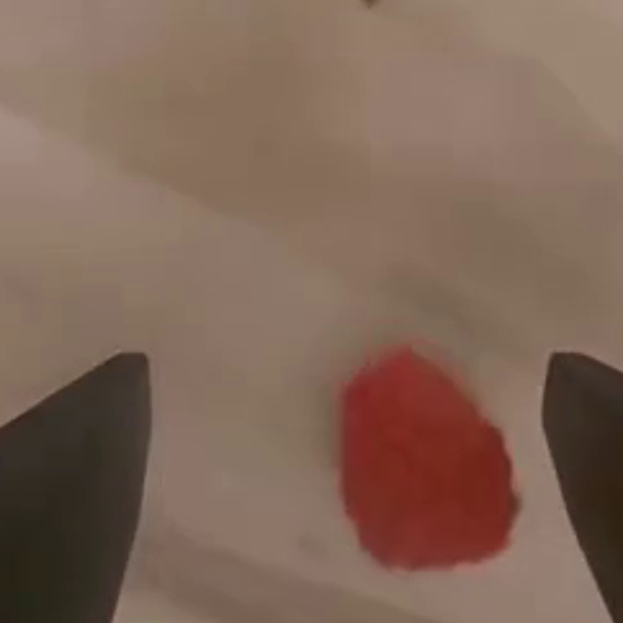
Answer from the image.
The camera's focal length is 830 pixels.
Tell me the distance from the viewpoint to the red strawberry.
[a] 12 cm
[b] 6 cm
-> a
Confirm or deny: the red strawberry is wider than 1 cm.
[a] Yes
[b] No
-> a
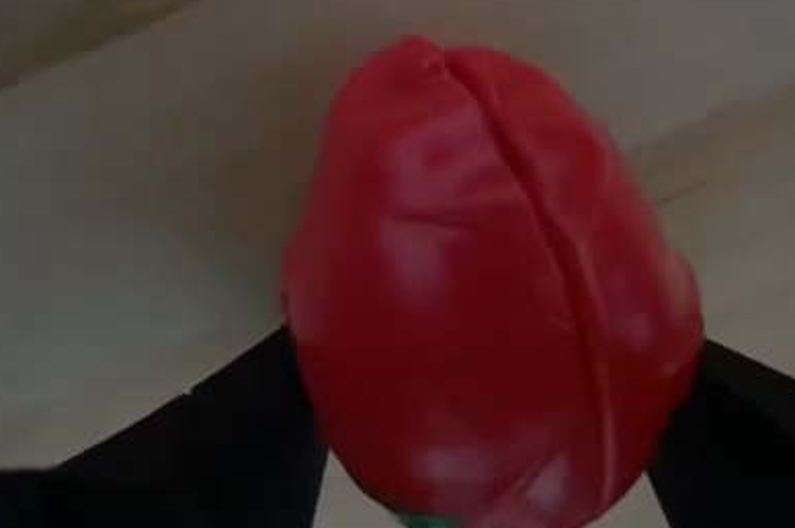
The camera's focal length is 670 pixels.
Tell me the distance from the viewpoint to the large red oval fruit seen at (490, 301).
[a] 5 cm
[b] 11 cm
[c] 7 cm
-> c
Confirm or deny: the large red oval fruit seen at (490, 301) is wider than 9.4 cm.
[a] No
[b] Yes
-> a
